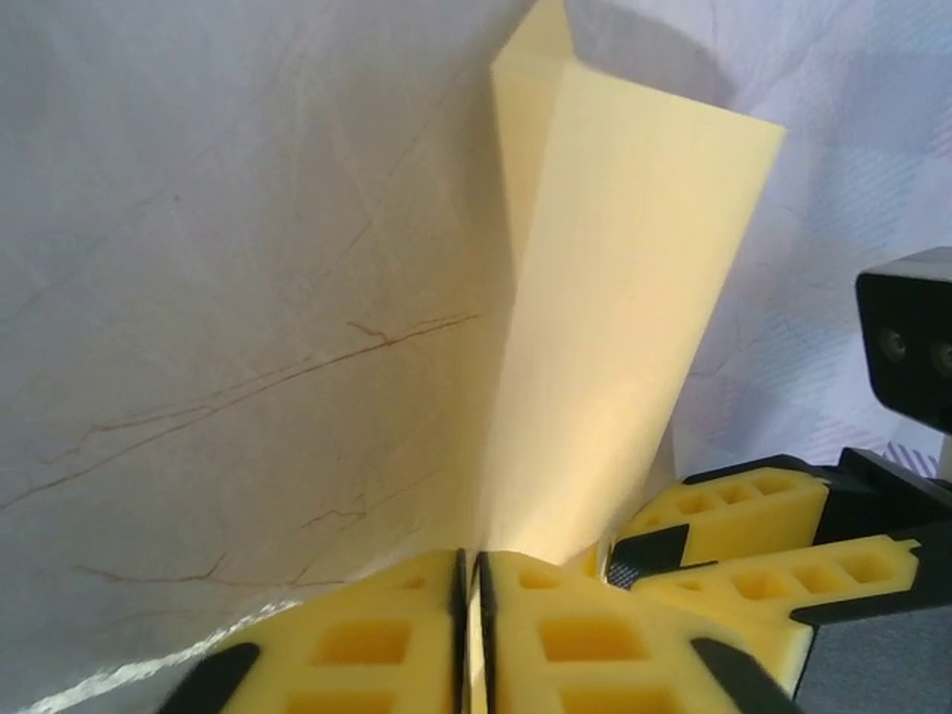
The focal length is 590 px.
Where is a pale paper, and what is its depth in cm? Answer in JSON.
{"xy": [635, 201], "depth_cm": 11.2}
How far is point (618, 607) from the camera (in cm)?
6.8
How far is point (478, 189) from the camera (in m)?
0.09
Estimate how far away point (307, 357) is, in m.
0.08
